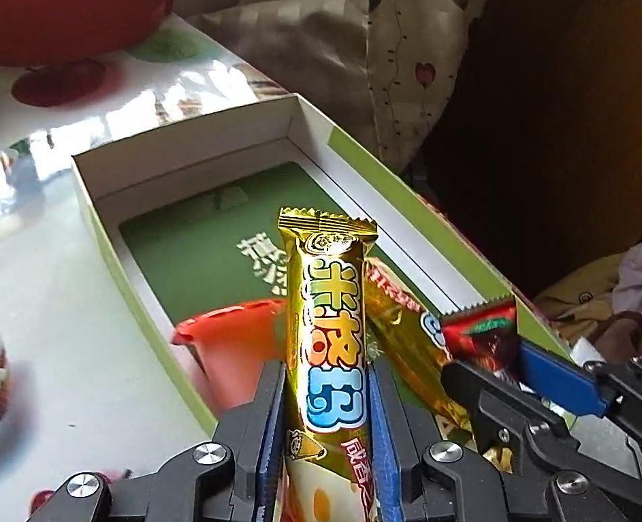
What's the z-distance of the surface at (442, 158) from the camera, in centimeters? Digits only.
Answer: 92.2
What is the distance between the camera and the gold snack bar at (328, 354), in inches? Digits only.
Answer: 4.4
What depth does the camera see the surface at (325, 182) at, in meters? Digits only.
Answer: 0.261
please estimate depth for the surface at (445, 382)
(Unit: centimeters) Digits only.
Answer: 15.5
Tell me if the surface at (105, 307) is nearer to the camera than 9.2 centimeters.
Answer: no
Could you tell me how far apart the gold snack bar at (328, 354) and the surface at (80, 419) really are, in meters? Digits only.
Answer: 0.110
